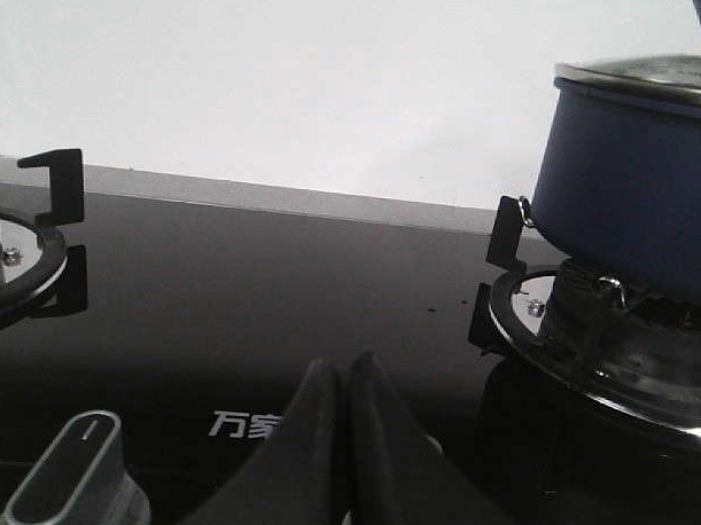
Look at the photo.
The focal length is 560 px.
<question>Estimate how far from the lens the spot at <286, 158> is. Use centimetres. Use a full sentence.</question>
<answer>Measured from the camera, the spot at <286, 158> is 55.2 centimetres away.</answer>
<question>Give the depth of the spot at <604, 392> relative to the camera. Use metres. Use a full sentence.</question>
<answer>Relative to the camera, the spot at <604, 392> sits at a depth of 0.279 metres.</answer>
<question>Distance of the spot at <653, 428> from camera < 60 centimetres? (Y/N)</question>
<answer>Y</answer>
